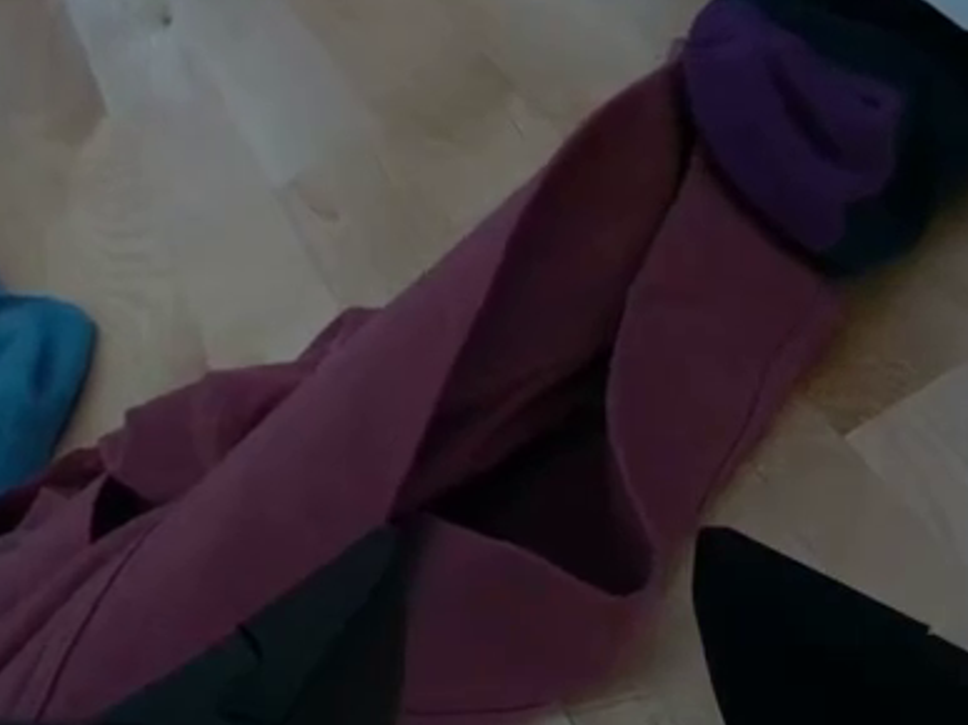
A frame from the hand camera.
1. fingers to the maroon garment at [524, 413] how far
2.3 inches
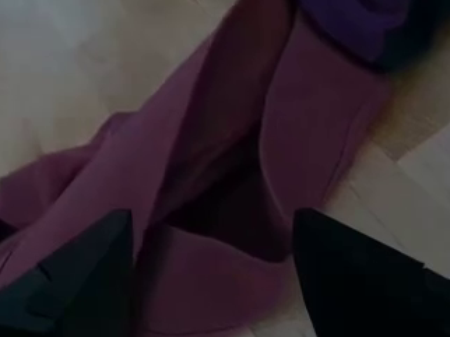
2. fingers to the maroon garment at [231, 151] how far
2.8 inches
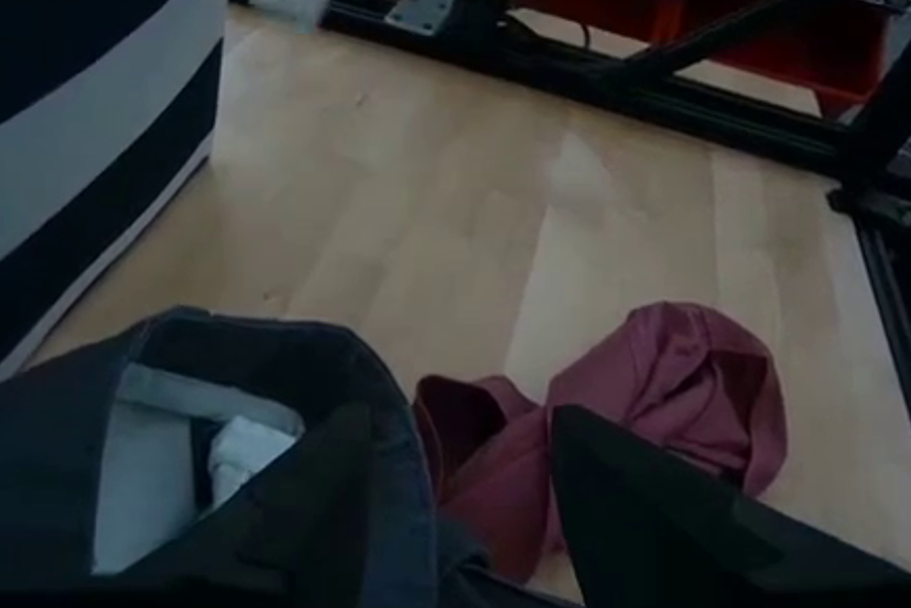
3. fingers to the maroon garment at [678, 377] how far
10.4 inches
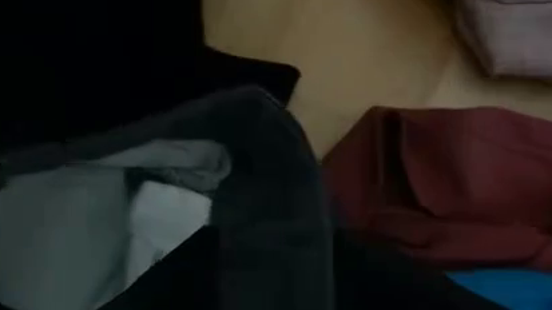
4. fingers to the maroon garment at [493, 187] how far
4.7 inches
